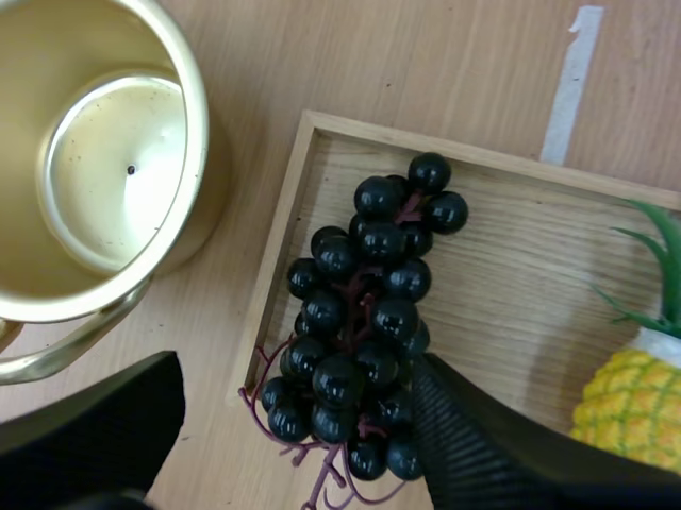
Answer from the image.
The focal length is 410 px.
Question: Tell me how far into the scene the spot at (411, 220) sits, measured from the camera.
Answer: 195 mm

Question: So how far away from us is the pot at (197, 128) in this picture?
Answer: 171 mm

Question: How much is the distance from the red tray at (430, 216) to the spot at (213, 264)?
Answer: can't see any red tray

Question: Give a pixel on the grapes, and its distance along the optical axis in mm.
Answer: (362, 329), 187 mm

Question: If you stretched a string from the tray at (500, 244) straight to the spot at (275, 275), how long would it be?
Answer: 116 mm

